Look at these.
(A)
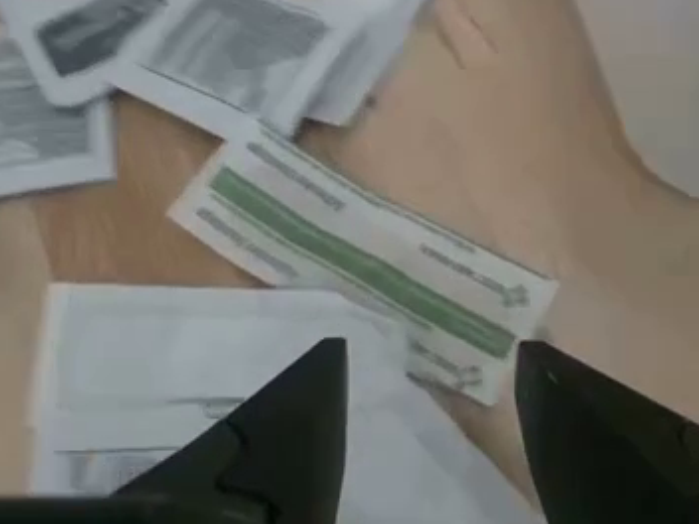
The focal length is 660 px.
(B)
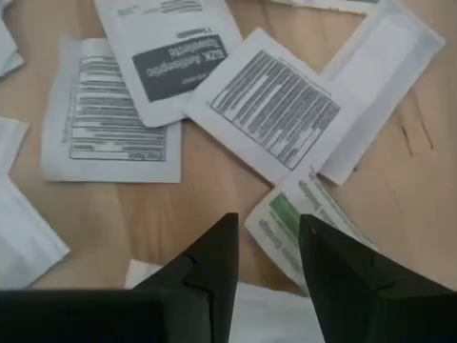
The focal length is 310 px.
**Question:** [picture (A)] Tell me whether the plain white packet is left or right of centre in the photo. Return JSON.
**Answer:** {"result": "left"}

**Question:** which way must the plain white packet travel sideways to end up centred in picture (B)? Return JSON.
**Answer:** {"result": "left"}

